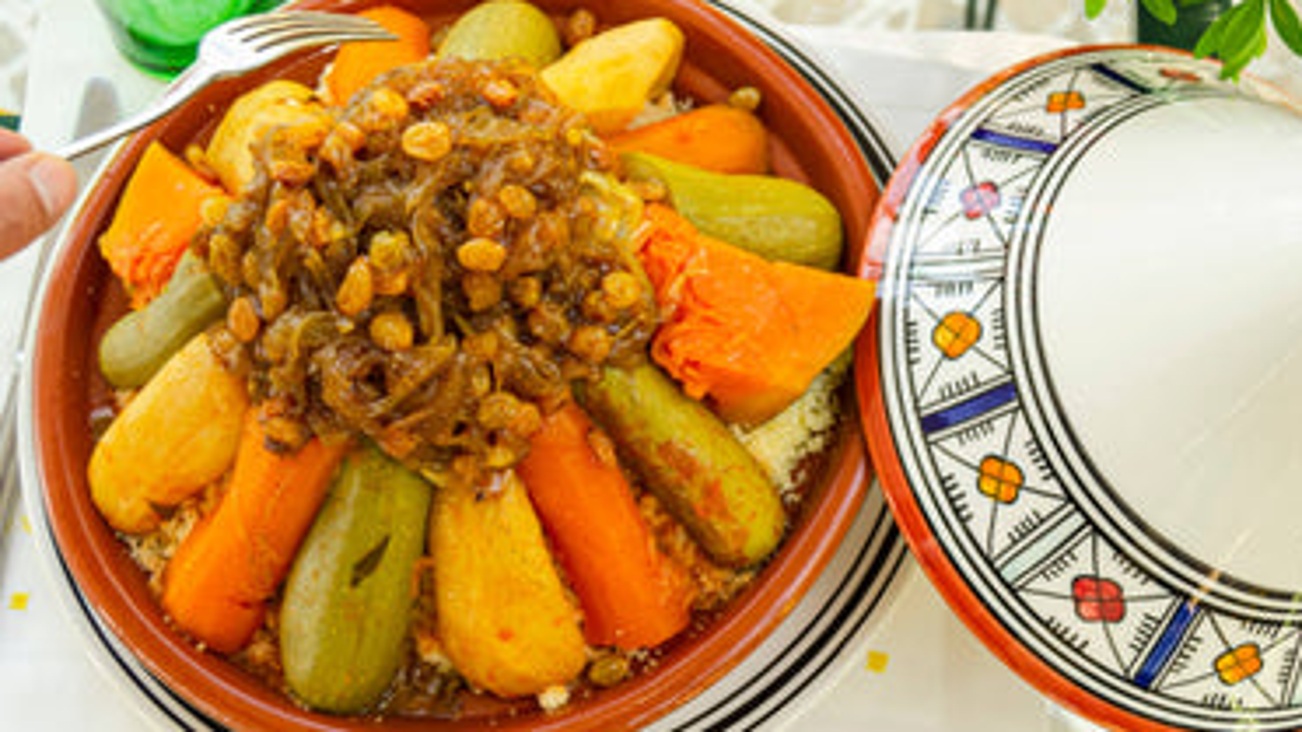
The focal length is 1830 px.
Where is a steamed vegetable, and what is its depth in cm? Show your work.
Pixel: (355, 586)
Opposite edges: (323, 709), (386, 457)
Size in pixels = √((386 - 323)² + (709 - 457)²) = 260 px
True size ≈ 7.3 cm
Depth = focal length · true size / size in pixels = 1830 · 7.3 / 260 = 51.4 cm
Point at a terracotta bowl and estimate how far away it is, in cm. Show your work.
Pixel: (498, 719)
Opposite edges: (176, 691), (757, 40)
Size in pixels = √((757 - 176)² + (691 - 40)²) = 873 px
True size ≈ 25.4 cm
Depth = focal length · true size / size in pixels = 1830 · 25.4 / 873 = 53.2 cm
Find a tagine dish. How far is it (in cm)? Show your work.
Pixel: (463, 380)
Opposite edges: (99, 604), (855, 183)
Size in pixels = √((855 - 99)² + (604 - 183)²) = 865 px
True size ≈ 24.9 cm
Depth = focal length · true size / size in pixels = 1830 · 24.9 / 865 = 52.7 cm
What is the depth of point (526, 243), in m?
0.51
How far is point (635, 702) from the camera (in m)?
0.52
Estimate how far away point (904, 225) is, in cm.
54.6
